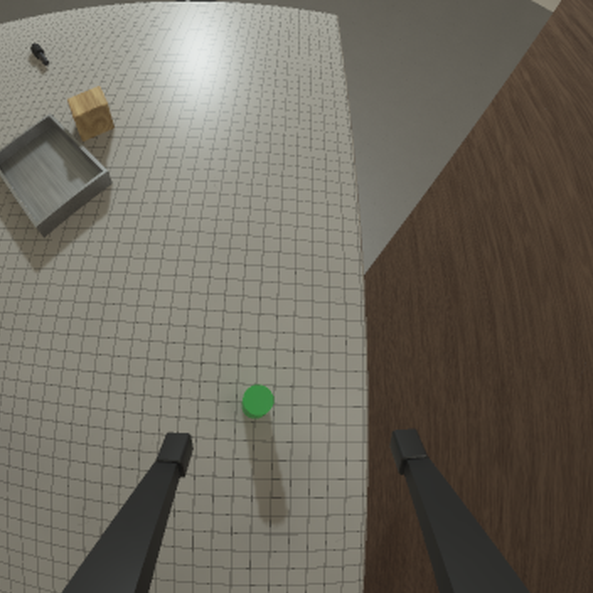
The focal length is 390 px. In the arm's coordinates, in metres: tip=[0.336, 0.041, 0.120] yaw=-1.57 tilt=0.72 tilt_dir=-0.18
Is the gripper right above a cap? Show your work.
Cap: pixel (256, 401)
Going straight down, the gripper lands at: (271, 442)
Error right in the picture ≈ -0.010 m
Error up in the picture ≈ 0.021 m
Picture right, in the arm's axes = (cos(yaw), sin(yaw)) = (cos(-1.57), sin(-1.57)) = (0.001, -1.000)
Picture up, in the arm's axes = (-sin(yaw), cos(yaw)) = (1.000, 0.001)
Move = error right × picture right + error up × picture up = -0.010 × (0.001, -1.000) + 0.021 × (1.000, 0.001) = (0.021, 0.010) m
Goal = tip + move = (0.336, 0.041) + (0.021, 0.010) = (0.357, 0.051) m
Length of the move = √(0.021² + 0.010²) = 0.023 m
Lined up (within 0.02 m)? 0.023 ≥ 0.02, so no
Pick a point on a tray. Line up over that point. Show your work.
Tray: pixel (49, 174)
Going straight down, the gripper lands at: (271, 442)
Error right in the picture ≈ -0.172 m
Error up in the picture ≈ 0.185 m
Picture right, in the arm's axes = (cos(yaw), sin(yaw)) = (cos(-1.57), sin(-1.57)) = (0.001, -1.000)
Picture up, in the arm's axes = (-sin(yaw), cos(yaw)) = (1.000, 0.001)
Move = error right × picture right + error up × picture up = -0.172 × (0.001, -1.000) + 0.185 × (1.000, 0.001) = (0.185, 0.172) m
Goal = tip + move = (0.336, 0.041) + (0.185, 0.172) = (0.521, 0.213) m
Length of the move = √(0.185² + 0.172²) = 0.253 m
Lined up before moving (within 0.02 m)? 0.253 ≥ 0.02, so no
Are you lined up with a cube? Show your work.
Cube: pixel (91, 113)
Going straight down, the gripper lands at: (271, 442)
Error right in the picture ≈ -0.141 m
Error up in the picture ≈ 0.227 m
Picture right, in the arm's axes = (cos(yaw), sin(yaw)) = (cos(-1.57), sin(-1.57)) = (0.001, -1.000)
Picture up, in the arm's axes = (-sin(yaw), cos(yaw)) = (1.000, 0.001)
Move = error right × picture right + error up × picture up = -0.141 × (0.001, -1.000) + 0.227 × (1.000, 0.001) = (0.227, 0.141) m
Goal = tip + move = (0.336, 0.041) + (0.227, 0.141) = (0.563, 0.182) m
Length of the move = √(0.227² + 0.141²) = 0.267 m
Lined up (within 0.02 m)? 0.267 ≥ 0.02, so no
